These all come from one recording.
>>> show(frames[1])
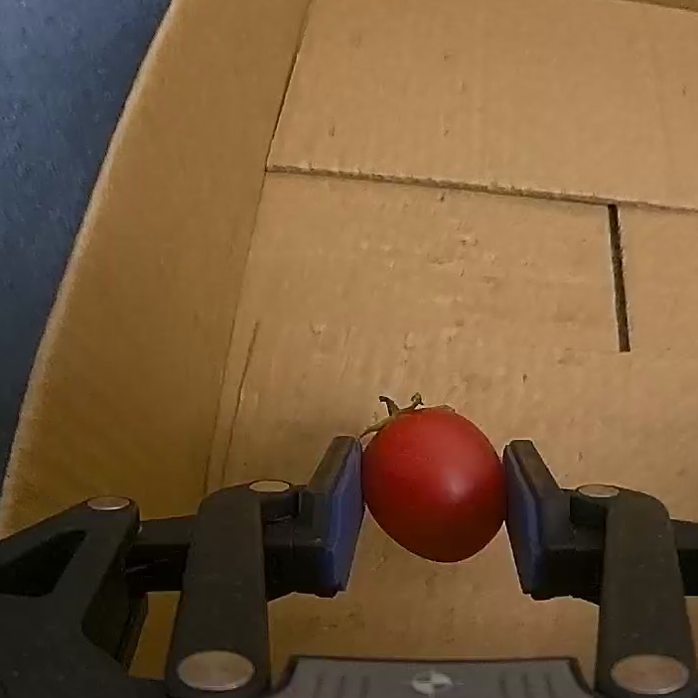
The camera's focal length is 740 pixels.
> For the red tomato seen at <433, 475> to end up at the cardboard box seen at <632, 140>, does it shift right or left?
right
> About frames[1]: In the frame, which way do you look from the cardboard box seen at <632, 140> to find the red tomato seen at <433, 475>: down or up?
down
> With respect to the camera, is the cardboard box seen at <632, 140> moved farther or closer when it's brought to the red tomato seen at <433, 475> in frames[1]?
closer
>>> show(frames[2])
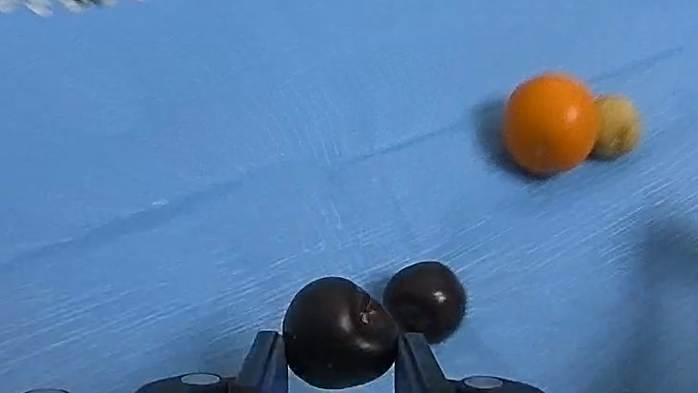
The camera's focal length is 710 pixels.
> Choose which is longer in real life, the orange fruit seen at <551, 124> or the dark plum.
the orange fruit
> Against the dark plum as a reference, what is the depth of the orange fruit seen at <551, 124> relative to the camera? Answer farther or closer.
farther
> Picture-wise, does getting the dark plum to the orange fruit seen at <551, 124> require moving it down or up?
up
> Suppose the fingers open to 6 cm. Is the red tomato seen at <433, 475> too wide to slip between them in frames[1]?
no
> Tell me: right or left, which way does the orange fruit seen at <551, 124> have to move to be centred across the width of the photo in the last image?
left
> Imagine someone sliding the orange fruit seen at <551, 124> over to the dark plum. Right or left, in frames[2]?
left
